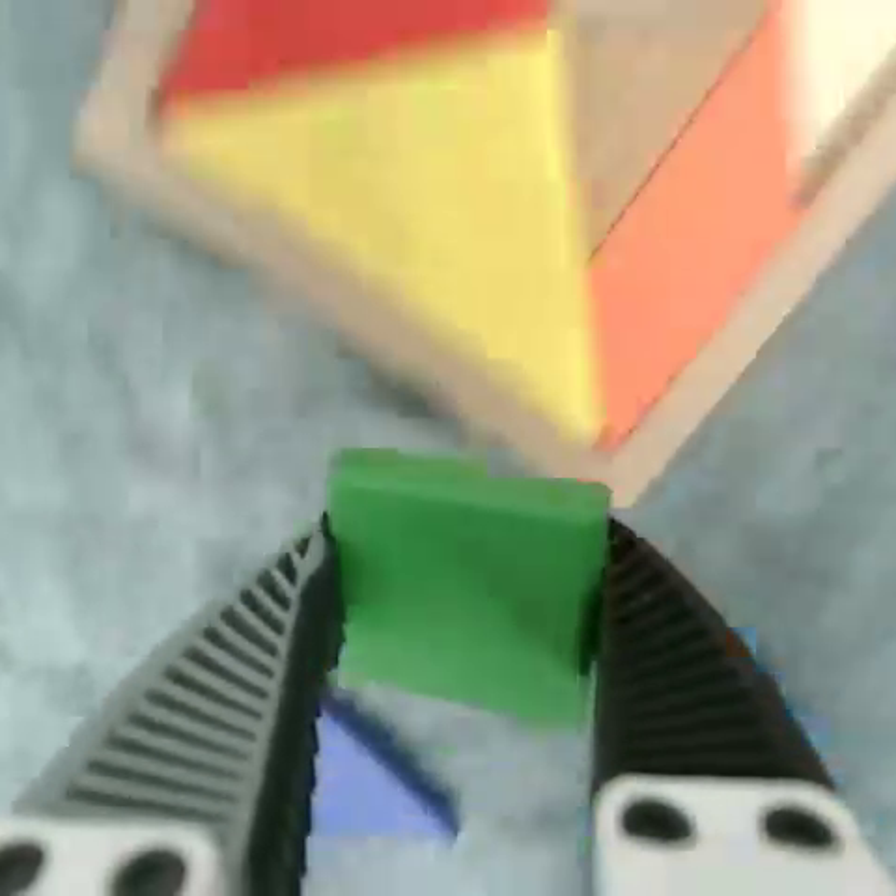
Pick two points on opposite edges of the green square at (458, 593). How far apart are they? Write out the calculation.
Actual size: about 3.6 cm
Opposite edges: (446, 698), (474, 462)
Size in pixels = sqrt((474 - 446)^2 + (698 - 462)^2) = 238 px
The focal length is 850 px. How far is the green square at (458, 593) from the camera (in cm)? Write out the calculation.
Distance from the camera = focal length * actual size / size in pixels = 850 * 3.6 / 238 = 12.9 cm
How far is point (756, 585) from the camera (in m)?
0.185
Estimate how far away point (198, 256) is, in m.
0.158
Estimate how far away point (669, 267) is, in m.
0.153
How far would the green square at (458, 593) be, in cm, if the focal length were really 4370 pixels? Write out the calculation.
Distance from the camera = focal length * actual size / size in pixels = 4370 * 3.6 / 238 = 66.1 cm
